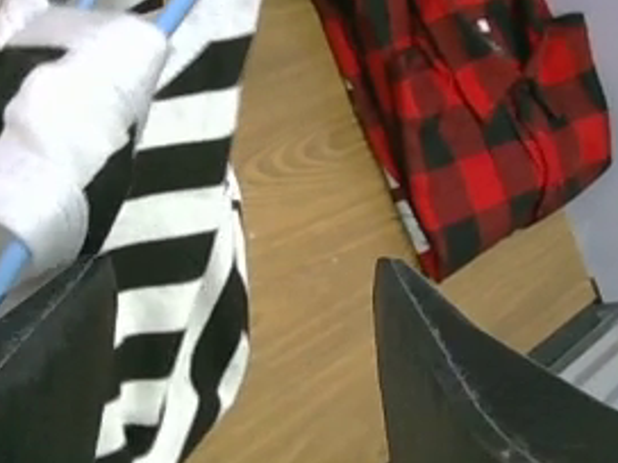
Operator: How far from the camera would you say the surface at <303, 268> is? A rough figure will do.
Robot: 21 inches.
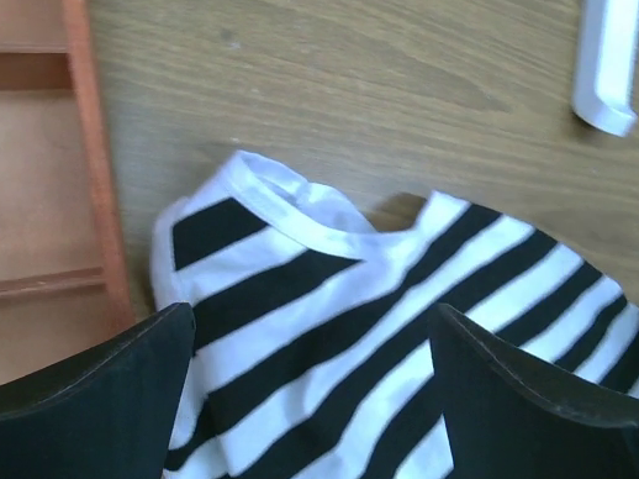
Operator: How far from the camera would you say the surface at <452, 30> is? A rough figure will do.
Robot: 11 inches.
